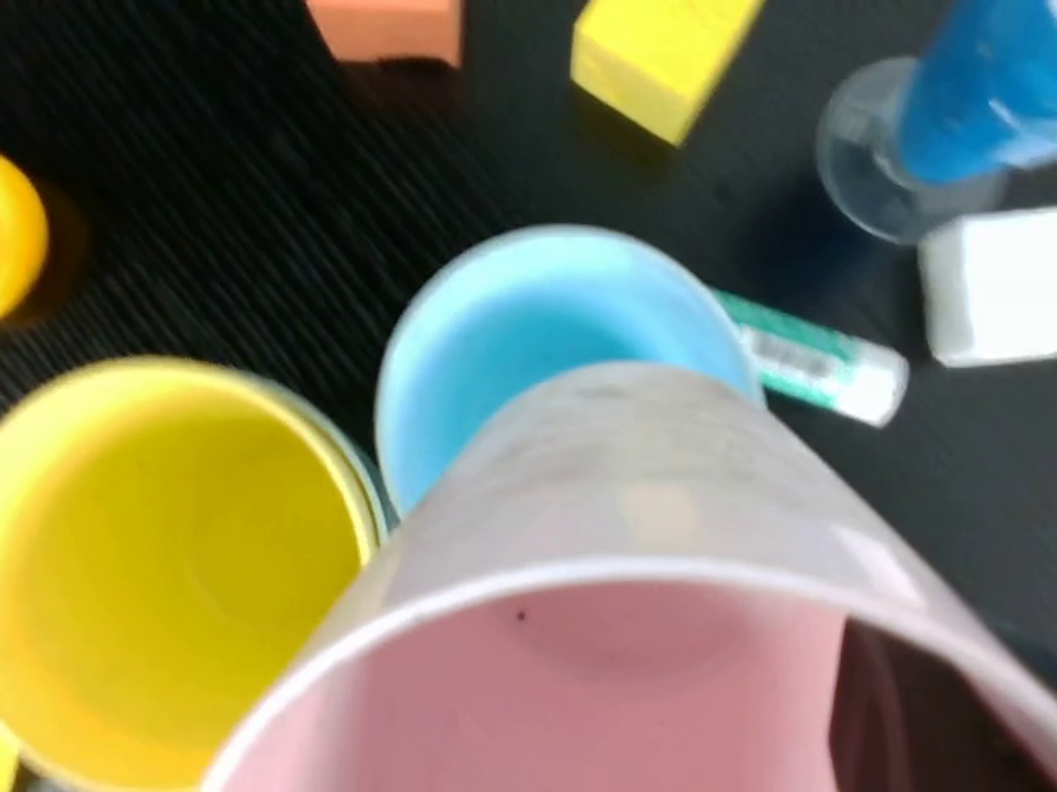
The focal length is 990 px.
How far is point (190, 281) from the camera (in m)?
0.281
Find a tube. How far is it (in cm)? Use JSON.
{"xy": [818, 367], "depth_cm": 27.4}
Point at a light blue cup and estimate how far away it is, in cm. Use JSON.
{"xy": [545, 353], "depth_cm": 26.5}
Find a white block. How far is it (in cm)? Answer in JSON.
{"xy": [991, 291], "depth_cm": 27.1}
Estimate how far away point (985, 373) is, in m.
0.281
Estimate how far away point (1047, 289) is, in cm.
27.1
